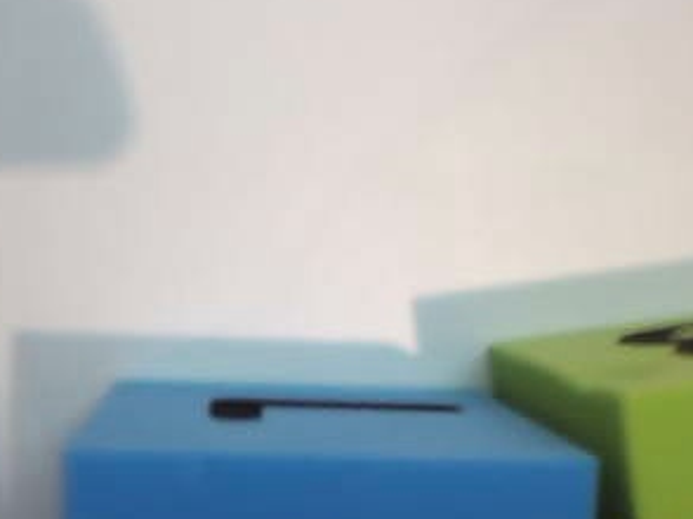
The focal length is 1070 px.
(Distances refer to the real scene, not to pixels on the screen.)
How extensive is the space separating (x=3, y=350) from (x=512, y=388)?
0.066 metres

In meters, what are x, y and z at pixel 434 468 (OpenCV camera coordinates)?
(0.007, 0.018, 0.090)

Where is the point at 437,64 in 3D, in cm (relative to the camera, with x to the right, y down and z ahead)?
(1.2, -2.6, 14.6)

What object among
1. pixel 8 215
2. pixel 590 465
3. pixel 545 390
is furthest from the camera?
pixel 8 215

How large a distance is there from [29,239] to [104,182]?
12mm

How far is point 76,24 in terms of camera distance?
0.456 ft

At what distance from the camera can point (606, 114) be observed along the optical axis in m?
0.149

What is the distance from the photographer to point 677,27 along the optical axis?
15.0cm

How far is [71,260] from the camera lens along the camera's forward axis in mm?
140

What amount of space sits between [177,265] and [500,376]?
1.77 inches

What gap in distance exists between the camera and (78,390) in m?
0.141

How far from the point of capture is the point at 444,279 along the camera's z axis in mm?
147

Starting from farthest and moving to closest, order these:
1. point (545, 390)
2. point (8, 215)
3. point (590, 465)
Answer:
point (8, 215), point (545, 390), point (590, 465)

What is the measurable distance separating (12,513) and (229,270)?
0.042 metres

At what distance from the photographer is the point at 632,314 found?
15.1 centimetres

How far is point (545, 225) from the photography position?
14.8 centimetres

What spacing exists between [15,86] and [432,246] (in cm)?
5.8

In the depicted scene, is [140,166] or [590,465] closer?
[590,465]

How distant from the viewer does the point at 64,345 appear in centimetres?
14.0

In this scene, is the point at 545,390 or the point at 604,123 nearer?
the point at 545,390

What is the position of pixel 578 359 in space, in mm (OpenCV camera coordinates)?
(27, 11, 122)
